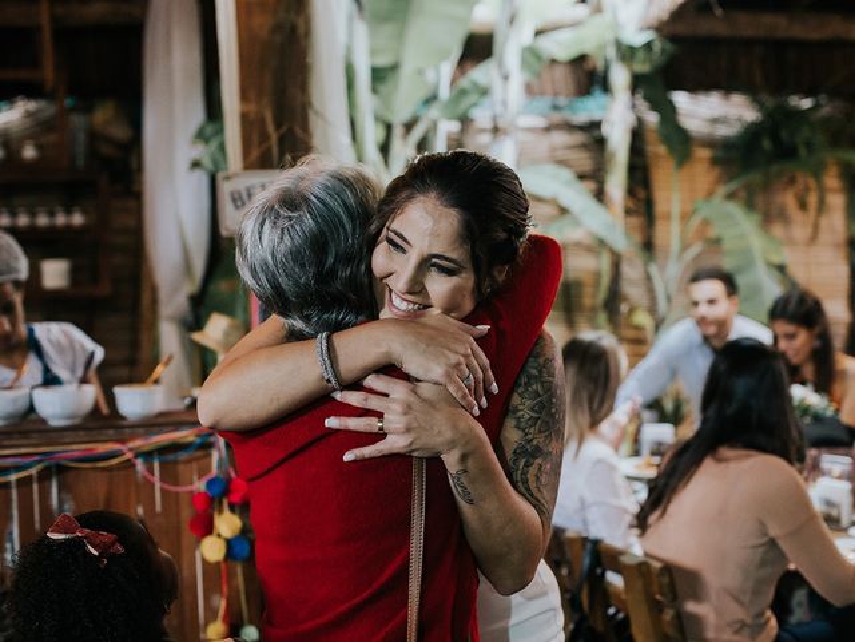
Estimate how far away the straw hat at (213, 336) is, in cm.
305.7
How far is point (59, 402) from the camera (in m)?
2.754
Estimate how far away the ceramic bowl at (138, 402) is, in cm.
280.9
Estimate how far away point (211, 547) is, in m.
2.643
